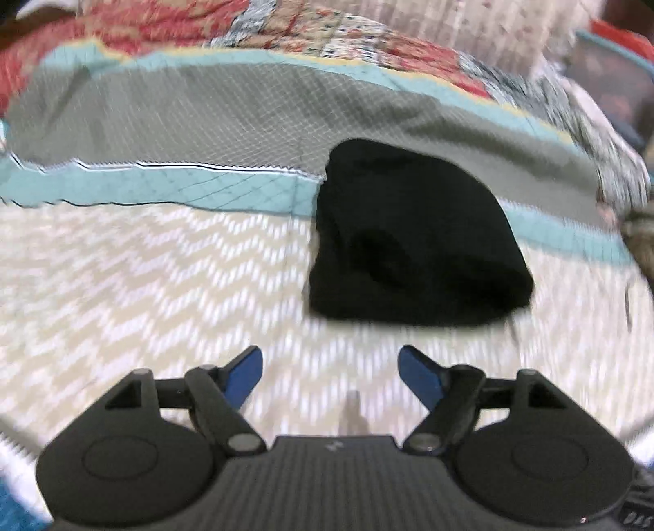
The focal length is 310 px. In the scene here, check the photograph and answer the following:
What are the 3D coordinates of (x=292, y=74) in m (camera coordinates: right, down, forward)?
(-0.069, -0.328, 0.408)

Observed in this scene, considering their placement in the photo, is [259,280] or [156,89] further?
[156,89]

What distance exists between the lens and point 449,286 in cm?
22.3

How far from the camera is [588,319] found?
27.3 centimetres

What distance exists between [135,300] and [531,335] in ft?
1.176

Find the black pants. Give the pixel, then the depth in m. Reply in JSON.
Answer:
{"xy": [413, 237], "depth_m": 0.221}

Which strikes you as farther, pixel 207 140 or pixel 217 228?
pixel 207 140

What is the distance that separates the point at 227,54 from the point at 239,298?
47.7cm

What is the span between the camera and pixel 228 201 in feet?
1.025

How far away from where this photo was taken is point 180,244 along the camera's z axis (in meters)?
0.258

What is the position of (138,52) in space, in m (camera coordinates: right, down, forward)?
(-0.446, -0.512, 0.430)

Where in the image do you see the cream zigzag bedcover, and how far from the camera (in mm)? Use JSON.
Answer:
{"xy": [143, 286], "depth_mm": 220}

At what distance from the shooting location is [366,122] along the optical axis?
1.467 ft

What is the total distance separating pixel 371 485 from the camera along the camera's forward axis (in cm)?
4.3

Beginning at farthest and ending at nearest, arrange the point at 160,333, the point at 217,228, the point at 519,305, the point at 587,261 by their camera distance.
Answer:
the point at 587,261 → the point at 217,228 → the point at 519,305 → the point at 160,333

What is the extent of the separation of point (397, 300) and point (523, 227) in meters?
0.269

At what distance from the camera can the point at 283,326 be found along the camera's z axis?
0.227 m

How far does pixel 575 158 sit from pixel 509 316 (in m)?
0.520

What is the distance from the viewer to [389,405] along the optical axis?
200 mm
